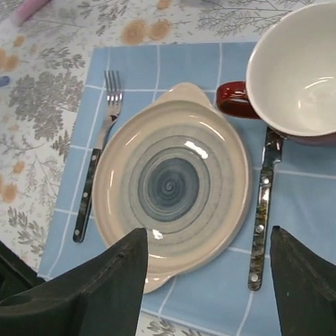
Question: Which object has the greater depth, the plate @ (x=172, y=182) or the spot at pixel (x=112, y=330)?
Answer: The plate @ (x=172, y=182) is farther.

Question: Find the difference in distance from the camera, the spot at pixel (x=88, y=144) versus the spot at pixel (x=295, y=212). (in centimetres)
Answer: 15.3 cm, approximately.

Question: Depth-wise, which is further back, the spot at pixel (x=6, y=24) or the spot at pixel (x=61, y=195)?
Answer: The spot at pixel (x=6, y=24) is the more distant one.

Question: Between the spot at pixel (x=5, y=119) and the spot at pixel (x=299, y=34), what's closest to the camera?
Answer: The spot at pixel (x=299, y=34) is closer to the camera.

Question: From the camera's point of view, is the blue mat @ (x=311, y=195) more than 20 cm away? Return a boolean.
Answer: true

